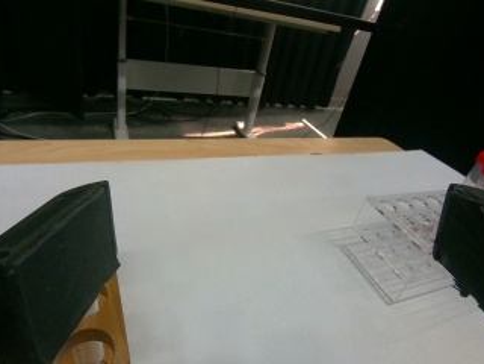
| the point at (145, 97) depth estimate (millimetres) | 2204 |
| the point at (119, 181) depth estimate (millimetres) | 387 |
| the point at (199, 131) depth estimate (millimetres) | 1981 |
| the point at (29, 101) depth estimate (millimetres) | 1769 |
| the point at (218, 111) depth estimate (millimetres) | 2297 |
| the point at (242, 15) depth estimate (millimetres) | 1203 |
